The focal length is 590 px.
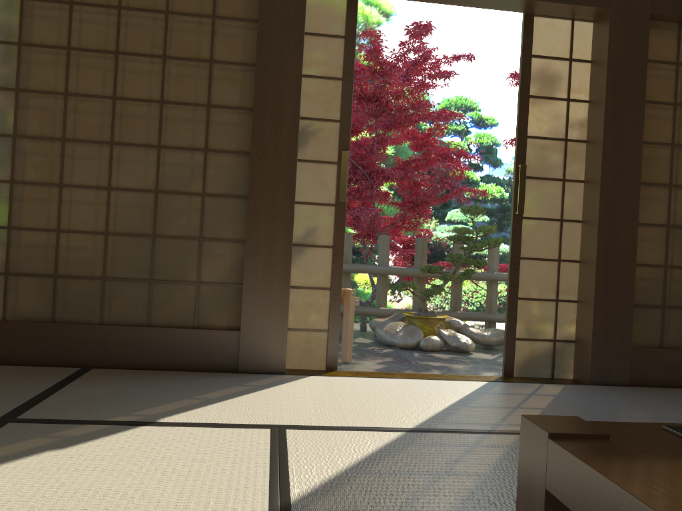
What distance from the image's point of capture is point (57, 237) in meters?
3.23

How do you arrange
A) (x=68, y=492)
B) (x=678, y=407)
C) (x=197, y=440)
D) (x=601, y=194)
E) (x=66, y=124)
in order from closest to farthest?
(x=68, y=492), (x=197, y=440), (x=678, y=407), (x=66, y=124), (x=601, y=194)

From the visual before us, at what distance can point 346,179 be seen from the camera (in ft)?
11.4

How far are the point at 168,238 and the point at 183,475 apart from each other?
1792 millimetres

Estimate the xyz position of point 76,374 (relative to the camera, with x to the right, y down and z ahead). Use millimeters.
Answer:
(-1325, 600, 2963)

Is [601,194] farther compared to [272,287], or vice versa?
[601,194]

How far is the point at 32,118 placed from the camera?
10.5ft

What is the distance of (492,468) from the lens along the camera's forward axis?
1945mm

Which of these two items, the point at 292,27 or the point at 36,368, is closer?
the point at 36,368

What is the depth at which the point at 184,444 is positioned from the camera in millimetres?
2007

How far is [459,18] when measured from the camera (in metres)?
9.91

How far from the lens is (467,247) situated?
215 inches

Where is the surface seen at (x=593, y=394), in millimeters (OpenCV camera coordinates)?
(1366, 753, 3201)

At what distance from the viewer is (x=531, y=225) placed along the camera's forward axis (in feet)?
12.0

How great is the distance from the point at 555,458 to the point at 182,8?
3088 millimetres

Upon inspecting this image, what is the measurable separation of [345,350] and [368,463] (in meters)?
2.37

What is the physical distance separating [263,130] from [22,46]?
1374 mm

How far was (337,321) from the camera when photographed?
3.51 m

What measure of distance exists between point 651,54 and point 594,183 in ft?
2.91

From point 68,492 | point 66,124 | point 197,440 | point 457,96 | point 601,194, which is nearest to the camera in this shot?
point 68,492

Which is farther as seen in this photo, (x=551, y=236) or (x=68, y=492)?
(x=551, y=236)

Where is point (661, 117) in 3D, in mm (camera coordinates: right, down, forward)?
(1966, -847, 3621)

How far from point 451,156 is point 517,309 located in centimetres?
396
